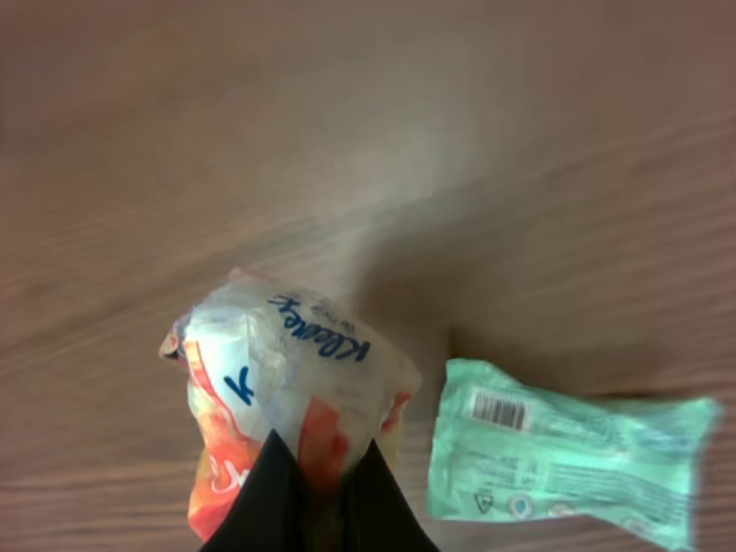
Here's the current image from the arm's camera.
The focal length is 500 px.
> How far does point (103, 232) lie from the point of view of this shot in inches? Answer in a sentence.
The depth of point (103, 232) is 11.4 in.
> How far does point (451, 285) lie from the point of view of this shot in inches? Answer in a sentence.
The depth of point (451, 285) is 10.9 in.
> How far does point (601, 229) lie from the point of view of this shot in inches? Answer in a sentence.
The depth of point (601, 229) is 10.5 in.
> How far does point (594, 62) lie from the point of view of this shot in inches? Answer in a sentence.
The depth of point (594, 62) is 10.3 in.
